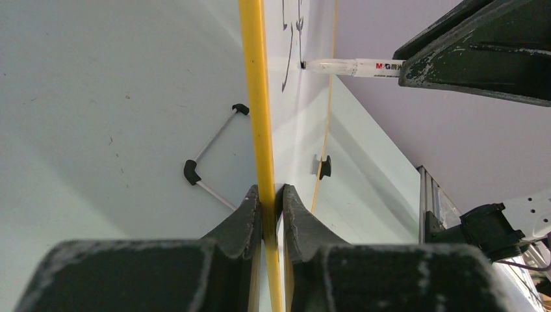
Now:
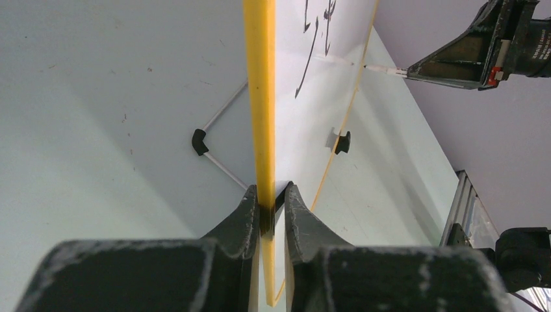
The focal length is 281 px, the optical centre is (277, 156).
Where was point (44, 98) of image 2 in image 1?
[29, 128]
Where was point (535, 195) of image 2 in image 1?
[484, 176]
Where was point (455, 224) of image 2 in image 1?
[427, 212]
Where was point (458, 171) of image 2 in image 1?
[418, 168]
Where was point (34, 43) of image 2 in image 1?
[13, 80]
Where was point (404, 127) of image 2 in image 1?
[363, 134]
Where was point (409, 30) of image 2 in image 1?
[347, 53]
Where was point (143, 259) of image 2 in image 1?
on the gripper
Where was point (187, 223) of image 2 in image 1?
hidden
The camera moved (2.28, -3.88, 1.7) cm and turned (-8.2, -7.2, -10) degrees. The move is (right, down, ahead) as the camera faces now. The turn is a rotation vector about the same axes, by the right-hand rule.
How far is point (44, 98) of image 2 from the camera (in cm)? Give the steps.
In image 1: (29, 128)
Lens distortion: small
Corrected for the turn = (29, 128) rotated by (8.2, 7.2, 10) degrees = (90, 54)
Parallax in x = 90 − 44 = 46 px
Pixels from centre = 90 − 277 = -187 px
Depth = (focal length × move right − pixels from centre × move ahead) ÷ parallax = (281 × 2.28 − (-187) × 1.7) ÷ 46 = (640.68 − (-317.9)) ÷ 46 = 958.58 ÷ 46 = 20.8 cm
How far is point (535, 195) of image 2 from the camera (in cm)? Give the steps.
In image 1: (484, 176)
Lens distortion: small
Corrected for the turn = (484, 176) rotated by (8.2, 7.2, 10) degrees = (538, 178)
Parallax in y = 178 − 195 = -17 px
Pixels from centre = 178 − 156 = 22 px
Depth = (focal length × move down − pixels from centre × move ahead) ÷ parallax = (281 × (-3.88) − 22 × 1.7) ÷ (-17) = (-1090.28 − 37.4) ÷ (-17) = -1127.68 ÷ (-17) = 66.3 cm
